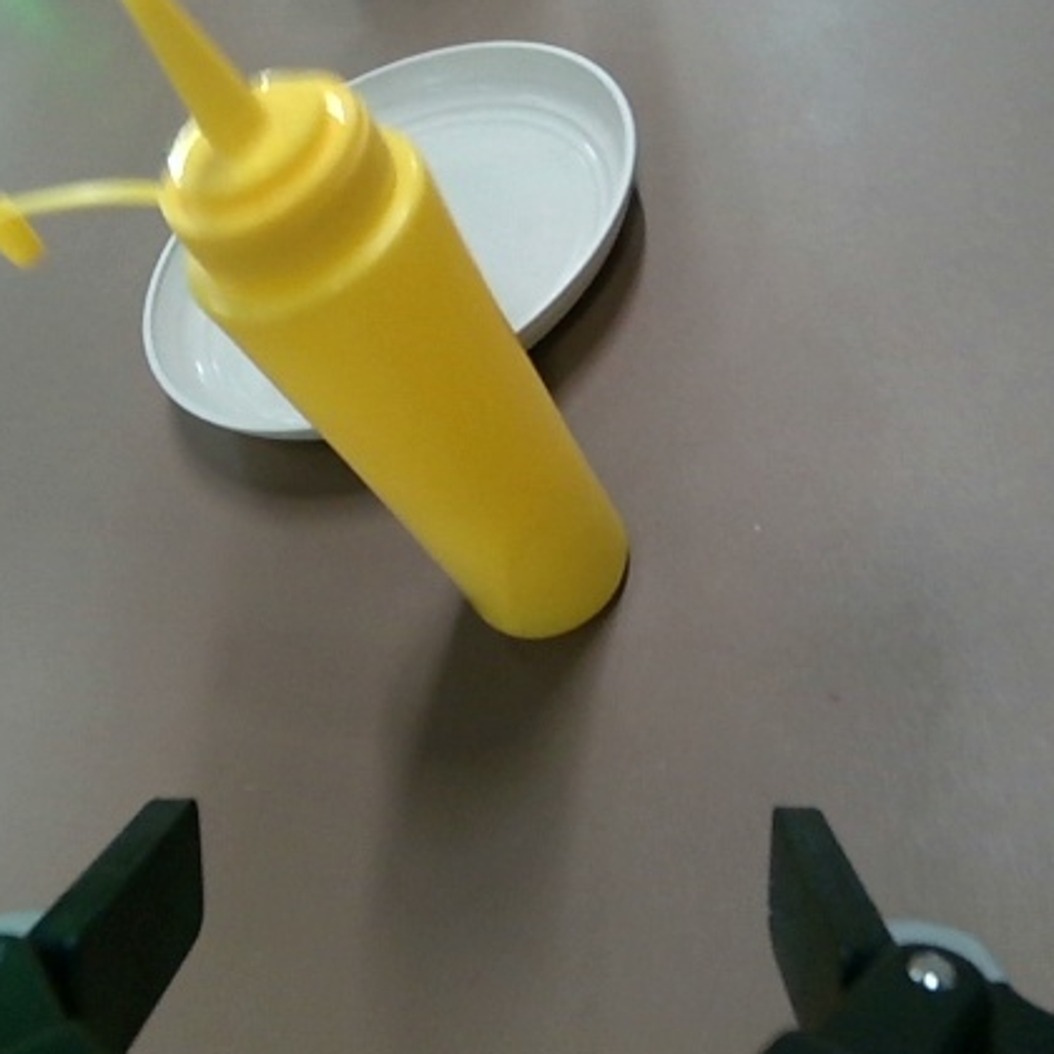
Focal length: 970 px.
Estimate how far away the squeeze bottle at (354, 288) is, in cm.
17.3
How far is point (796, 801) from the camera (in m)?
0.22
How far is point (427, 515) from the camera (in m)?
0.21
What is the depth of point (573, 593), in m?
0.25
